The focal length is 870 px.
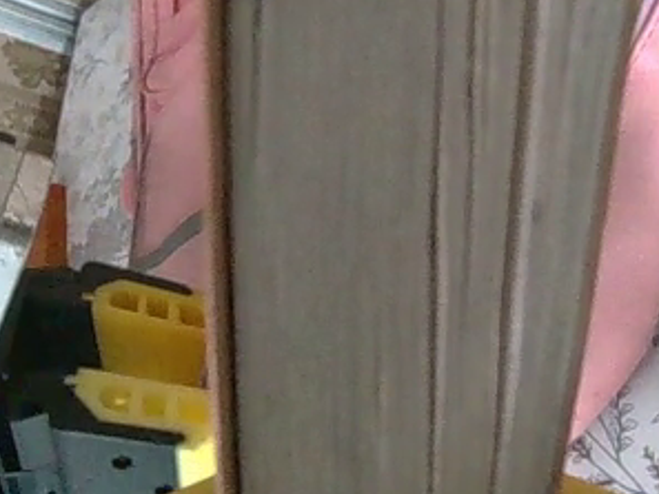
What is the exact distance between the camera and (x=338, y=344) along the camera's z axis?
5.2 cm

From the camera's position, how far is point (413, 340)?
0.053 metres

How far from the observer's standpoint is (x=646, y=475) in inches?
10.56

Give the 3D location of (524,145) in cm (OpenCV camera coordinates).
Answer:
(1.1, -0.6, 5.0)

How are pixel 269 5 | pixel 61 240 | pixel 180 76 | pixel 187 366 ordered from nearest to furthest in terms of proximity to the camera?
pixel 269 5
pixel 187 366
pixel 180 76
pixel 61 240

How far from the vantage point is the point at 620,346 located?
0.272 meters

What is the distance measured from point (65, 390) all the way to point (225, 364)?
21.9 centimetres

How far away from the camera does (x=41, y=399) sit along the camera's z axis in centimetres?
25.2

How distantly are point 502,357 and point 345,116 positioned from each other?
1.8 centimetres

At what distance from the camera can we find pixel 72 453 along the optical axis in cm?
24.9

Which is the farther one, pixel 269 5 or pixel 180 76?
pixel 180 76

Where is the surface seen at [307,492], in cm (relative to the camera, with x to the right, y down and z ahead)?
(-0.1, 1.5, 5.5)

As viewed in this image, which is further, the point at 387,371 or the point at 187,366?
the point at 187,366

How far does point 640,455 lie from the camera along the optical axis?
0.891ft

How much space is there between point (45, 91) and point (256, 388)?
3.072 feet

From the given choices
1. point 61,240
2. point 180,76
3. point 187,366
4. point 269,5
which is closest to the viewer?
point 269,5

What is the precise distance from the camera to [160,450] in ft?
0.824

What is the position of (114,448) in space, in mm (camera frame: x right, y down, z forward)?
(-60, 56, 249)

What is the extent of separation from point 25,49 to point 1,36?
0.027 meters

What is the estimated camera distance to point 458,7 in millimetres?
47

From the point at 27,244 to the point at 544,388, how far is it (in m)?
0.195

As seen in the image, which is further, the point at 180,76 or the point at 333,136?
the point at 180,76

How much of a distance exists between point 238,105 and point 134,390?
228 mm
